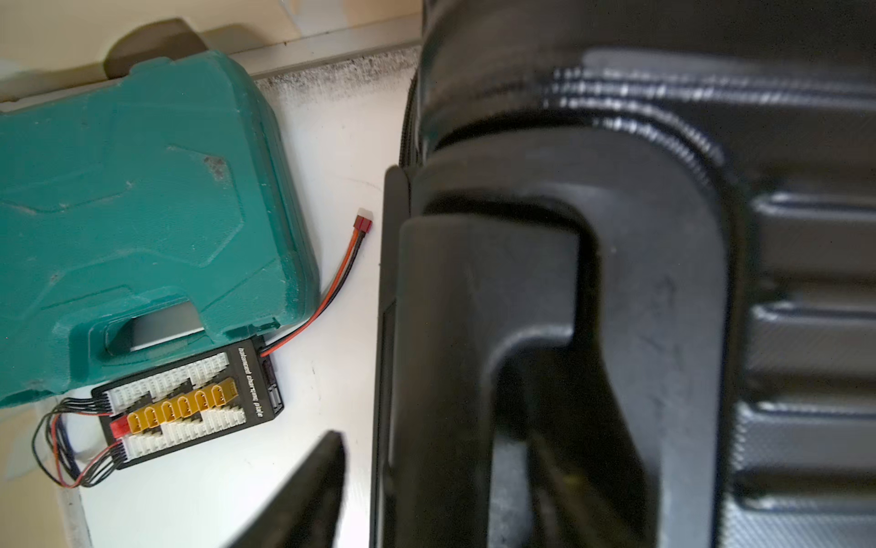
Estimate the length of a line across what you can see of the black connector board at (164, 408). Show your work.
True span ≈ 14.3 cm
Endpoints: (102, 429), (274, 373)
Span in the image = √((274 - 102)² + (429 - 373)²) = 181 px
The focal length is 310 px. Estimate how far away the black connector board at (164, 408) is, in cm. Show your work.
Distance from the camera = focal length × true span / span in the image = 310 × 14.3 / 181 = 24.5 cm
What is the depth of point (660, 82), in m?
0.061
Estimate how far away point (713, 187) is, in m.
0.067
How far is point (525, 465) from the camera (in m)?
0.083
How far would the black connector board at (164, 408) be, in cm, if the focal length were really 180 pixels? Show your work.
Distance from the camera = focal length × true span / span in the image = 180 × 14.3 / 181 = 14.2 cm
